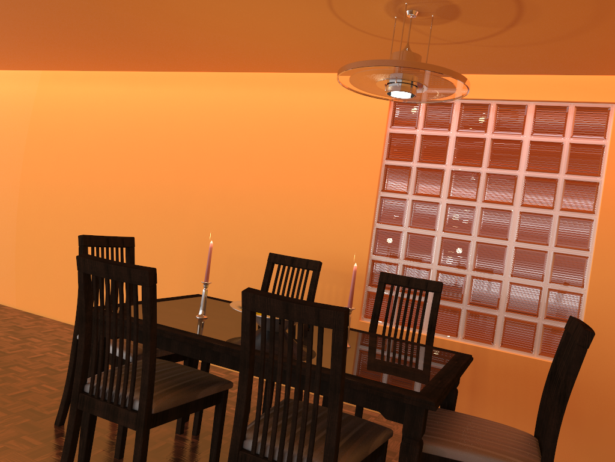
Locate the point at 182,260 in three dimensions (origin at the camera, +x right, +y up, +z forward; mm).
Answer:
(-815, -190, 3468)

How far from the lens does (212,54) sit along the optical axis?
2.57 metres

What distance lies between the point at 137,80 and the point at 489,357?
9.36 ft

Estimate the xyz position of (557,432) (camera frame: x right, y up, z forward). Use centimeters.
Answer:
(68, -54, 144)

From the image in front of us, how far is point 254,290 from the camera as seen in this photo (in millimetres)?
1331

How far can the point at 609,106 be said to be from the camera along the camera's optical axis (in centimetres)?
248

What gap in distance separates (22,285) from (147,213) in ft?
4.34

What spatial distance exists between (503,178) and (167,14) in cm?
174

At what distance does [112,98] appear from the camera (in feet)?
12.4

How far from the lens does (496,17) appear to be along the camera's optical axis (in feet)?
5.61

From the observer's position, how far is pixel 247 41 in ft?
7.53

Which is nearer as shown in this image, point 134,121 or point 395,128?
point 395,128

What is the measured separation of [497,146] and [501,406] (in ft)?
4.24

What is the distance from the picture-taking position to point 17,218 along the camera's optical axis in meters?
4.14

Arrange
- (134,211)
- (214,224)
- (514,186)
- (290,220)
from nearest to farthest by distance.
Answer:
(514,186)
(290,220)
(214,224)
(134,211)

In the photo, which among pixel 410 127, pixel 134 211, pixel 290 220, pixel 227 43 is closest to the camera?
pixel 227 43

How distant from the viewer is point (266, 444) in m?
1.37

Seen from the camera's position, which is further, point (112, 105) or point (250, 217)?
point (112, 105)

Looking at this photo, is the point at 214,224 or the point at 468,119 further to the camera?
the point at 214,224

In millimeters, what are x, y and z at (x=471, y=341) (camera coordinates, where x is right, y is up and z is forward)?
(832, -560, 2707)

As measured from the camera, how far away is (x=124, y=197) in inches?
145

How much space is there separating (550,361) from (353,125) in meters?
1.58

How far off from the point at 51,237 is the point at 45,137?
761mm
